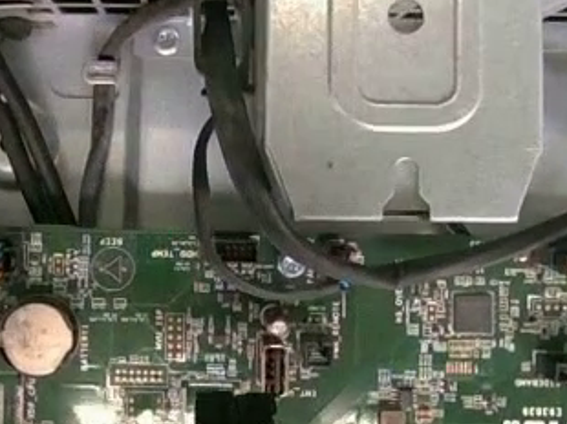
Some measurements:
Prompt: How far off is the surface at [363, 57] from whoever took this picture?
[A] 13cm
[B] 26cm
Response: A

Prompt: From the camera, how far is the surface at [160, 419]?
[A] 21cm
[B] 37cm
[C] 65cm
Response: A

Prompt: From this vantage point, how far off is the surface at [220, 24]?
[A] 9cm
[B] 22cm
[C] 14cm
Response: C

Prompt: Need depth of the surface at [412, 243] from the camera.
[A] 14cm
[B] 22cm
[C] 6cm
[D] 9cm
Response: B

Prompt: Based on this photo, what's the distance between the surface at [220, 24] and the surface at [363, 57]?
[A] 2cm
[B] 3cm
[C] 6cm
Response: B

Prompt: Tell me the distance from the camera to the surface at [547, 346].
[A] 44cm
[B] 22cm
Response: B

Prompt: Which of the surface at [337, 242] and the surface at [308, 119] is the camera farther from?
[A] the surface at [308, 119]
[B] the surface at [337, 242]
Response: B

Prompt: Measure the surface at [337, 242] to the surface at [412, 243], straight line.
[A] 5cm
[B] 20cm
[C] 10cm
[D] 2cm
Response: D

